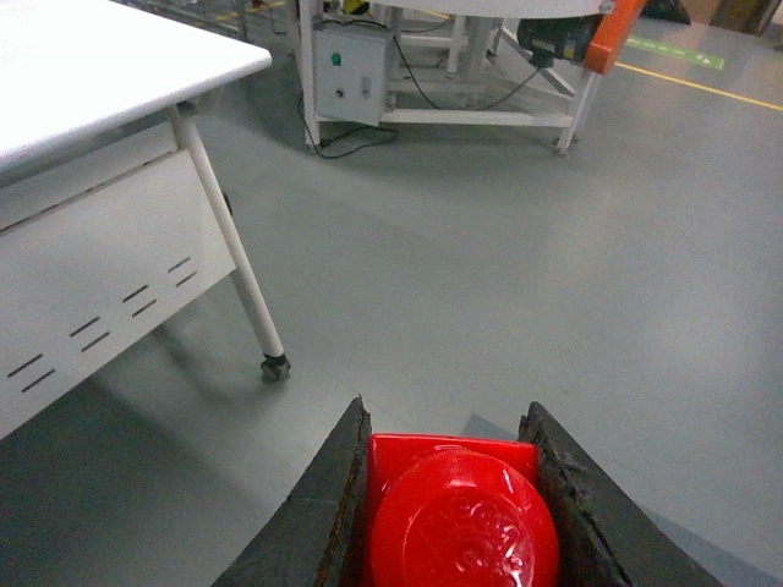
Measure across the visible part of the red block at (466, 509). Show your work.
Real size ≈ 2.7 cm
Edge pixels: (367, 509), (547, 509)
Size in the image = 547 - 367 = 180 px
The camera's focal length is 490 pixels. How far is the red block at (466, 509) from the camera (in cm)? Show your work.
Depth = focal length × real size / size in the image = 490 × 2.7 / 180 = 7.3 cm
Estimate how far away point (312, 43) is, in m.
1.708
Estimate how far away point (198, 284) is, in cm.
93.1
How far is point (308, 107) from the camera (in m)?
1.868
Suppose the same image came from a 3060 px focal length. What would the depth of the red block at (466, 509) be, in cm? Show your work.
Depth = focal length × real size / size in the image = 3060 × 2.7 / 180 = 45.9 cm
